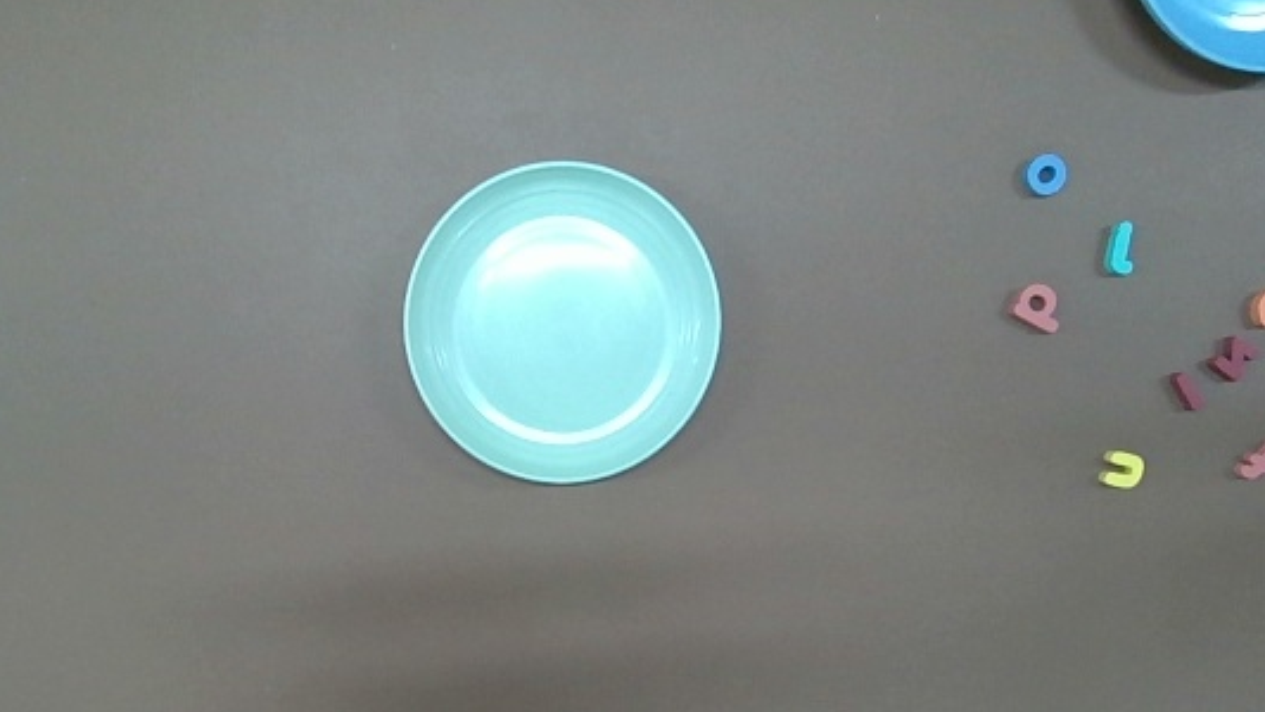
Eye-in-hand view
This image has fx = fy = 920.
Q: For a two-finger grasp, how wide is the green plate?
A: It measures about 20.0 cm.
Q: Find the depth of the green plate.
A: Depth: 59.3 cm.
